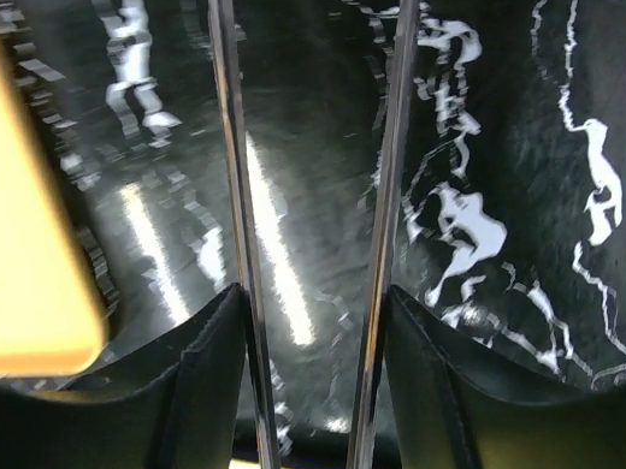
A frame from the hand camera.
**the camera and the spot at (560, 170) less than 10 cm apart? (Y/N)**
N.

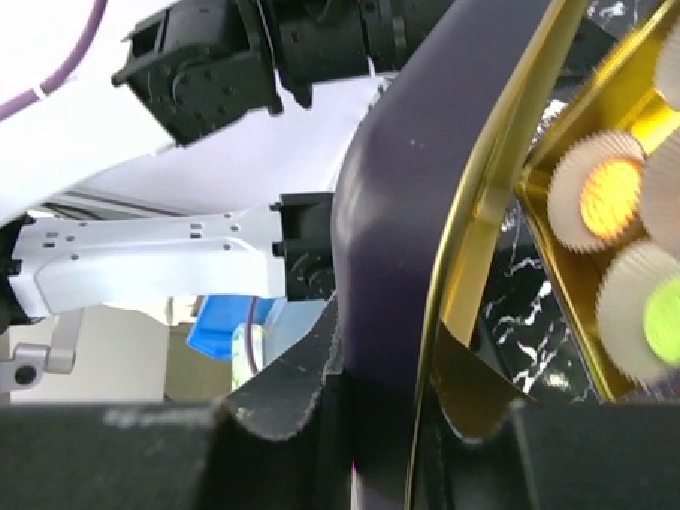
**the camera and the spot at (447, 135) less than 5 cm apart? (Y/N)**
N.

